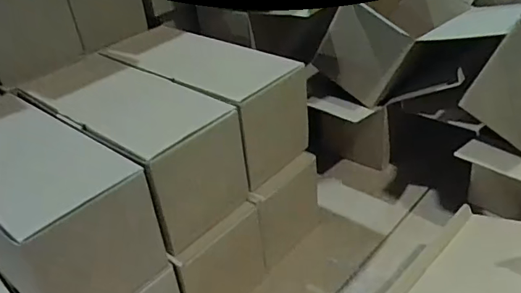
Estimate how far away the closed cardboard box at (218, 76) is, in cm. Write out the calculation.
Edges: (155, 27), (298, 155)
Real size: about 19.7 cm
Size in the image = sqrt((298 - 155)^2 + (155 - 27)^2) = 192 px
Focal length: about 470 px
Distance = focal length * real size / size in the image = 470 * 19.7 / 192 = 48.2 cm
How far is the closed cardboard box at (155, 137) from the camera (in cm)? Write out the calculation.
Edges: (86, 56), (233, 211)
Real size: about 20.0 cm
Size in the image = sqrt((233 - 86)^2 + (211 - 56)^2) = 214 px
Distance = focal length * real size / size in the image = 470 * 20.0 / 214 = 43.9 cm
